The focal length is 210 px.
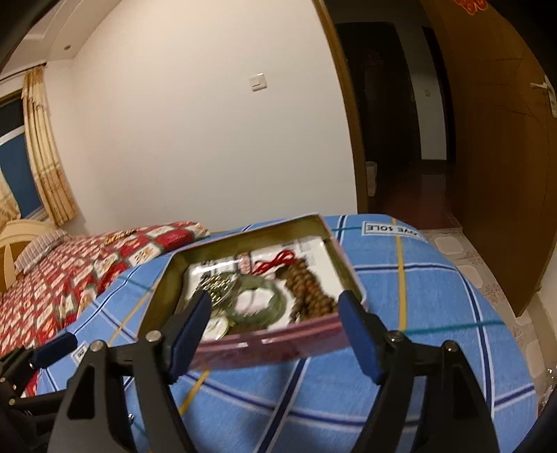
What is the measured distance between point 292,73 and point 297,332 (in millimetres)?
1218

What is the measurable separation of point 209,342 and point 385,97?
2.867 meters

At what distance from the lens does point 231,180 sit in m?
1.332

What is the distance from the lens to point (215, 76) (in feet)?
3.195

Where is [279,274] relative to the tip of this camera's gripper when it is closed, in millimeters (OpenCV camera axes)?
(7, 4, 104)

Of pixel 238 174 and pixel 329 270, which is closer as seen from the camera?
pixel 329 270

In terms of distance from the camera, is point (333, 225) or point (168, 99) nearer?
point (333, 225)

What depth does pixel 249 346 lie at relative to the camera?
0.137 m

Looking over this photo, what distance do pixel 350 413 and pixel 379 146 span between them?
280.4cm

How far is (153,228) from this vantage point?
2.012 ft

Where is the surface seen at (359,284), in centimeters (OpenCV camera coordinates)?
(6.3, 3.3, 14.3)

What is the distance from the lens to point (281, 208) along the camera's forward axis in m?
1.363

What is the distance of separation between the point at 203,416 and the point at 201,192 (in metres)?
1.463

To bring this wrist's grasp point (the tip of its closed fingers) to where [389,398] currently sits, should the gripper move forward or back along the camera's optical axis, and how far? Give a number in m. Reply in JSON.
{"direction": "back", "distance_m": 0.087}

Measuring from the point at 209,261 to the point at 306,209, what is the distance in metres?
1.104

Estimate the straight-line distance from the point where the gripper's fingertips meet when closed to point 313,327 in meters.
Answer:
0.037

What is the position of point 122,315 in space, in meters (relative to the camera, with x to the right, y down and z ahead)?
(-0.214, 0.111, 0.236)

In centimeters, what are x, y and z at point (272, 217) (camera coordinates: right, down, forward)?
(0.5, -13.7, 141.6)

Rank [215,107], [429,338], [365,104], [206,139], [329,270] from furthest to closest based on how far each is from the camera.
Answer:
[365,104]
[206,139]
[215,107]
[329,270]
[429,338]

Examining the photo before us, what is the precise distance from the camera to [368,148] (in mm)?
2303

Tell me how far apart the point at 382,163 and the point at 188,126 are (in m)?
2.300

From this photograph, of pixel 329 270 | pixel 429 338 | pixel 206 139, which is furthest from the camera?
pixel 206 139

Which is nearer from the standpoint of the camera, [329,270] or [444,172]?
[329,270]

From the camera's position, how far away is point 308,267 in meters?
0.240

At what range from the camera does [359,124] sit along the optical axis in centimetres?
96.9

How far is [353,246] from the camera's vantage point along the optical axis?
0.814 feet

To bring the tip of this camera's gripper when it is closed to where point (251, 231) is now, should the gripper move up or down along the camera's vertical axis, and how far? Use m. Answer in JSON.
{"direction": "up", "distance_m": 0.044}
